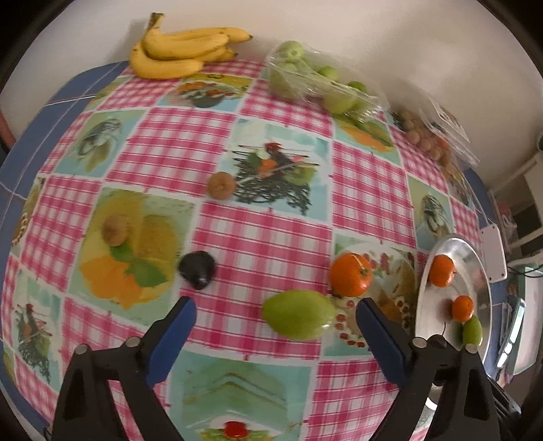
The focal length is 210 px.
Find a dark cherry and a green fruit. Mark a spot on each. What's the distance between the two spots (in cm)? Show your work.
Dark cherry: at (198, 269), depth ≈ 13.9 cm
Green fruit: at (298, 318), depth ≈ 13.1 cm
Offset in the image plane ≈ 7.7 cm
Depth offset = 13.9 - 13.1 = 0.8 cm
Distance = √(offset in the image plane² + depth offset²) = √(7.7² + 0.8²) = 7.7 cm
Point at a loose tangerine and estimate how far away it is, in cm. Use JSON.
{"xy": [351, 274], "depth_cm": 15.1}
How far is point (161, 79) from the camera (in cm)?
22.9
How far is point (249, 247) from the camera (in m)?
0.173
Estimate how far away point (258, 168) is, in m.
0.202
